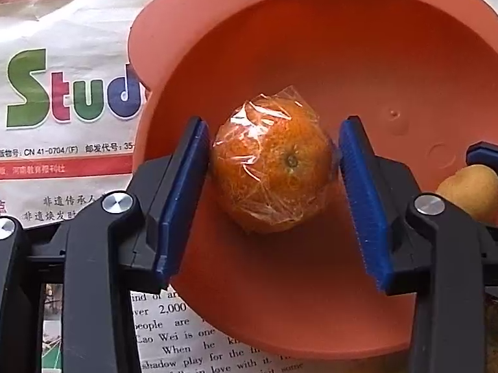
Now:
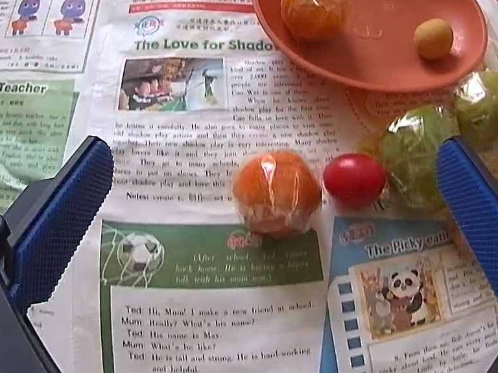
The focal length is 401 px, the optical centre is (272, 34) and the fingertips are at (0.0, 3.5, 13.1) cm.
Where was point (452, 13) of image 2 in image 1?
[493, 116]
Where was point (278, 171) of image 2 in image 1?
out of view
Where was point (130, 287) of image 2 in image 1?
out of view
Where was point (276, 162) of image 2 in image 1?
out of view
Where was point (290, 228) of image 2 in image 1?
out of view
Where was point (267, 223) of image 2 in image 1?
out of view
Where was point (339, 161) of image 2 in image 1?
out of view
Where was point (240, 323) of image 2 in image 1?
out of view
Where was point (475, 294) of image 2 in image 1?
out of view
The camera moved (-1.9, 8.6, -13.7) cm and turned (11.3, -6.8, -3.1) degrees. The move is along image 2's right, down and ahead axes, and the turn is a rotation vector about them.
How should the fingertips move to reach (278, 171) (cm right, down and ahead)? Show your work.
In image 1: out of view, so can't triangulate
Estimated depth ≈ 15.9 cm
Right of the camera ≈ 0.3 cm
Down from the camera ≈ 5.7 cm
From the fingertips = (right, down, depth) − fingertips = (0.3, 5.7, 15.9) − (0.0, 3.5, 13.1) = (0.3, 2.2, 2.8) cm
Between the fingers? no
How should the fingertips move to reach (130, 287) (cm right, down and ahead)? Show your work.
In image 1: out of view, so can't triangulate
Estimated depth ≈ 14.5 cm
Right of the camera ≈ -6.4 cm
Down from the camera ≈ 11.3 cm
From the fingertips = (right, down, depth) − fingertips = (-6.4, 11.3, 14.5) − (0.0, 3.5, 13.1) = (-6.4, 7.8, 1.4) cm
Between the fingers? no
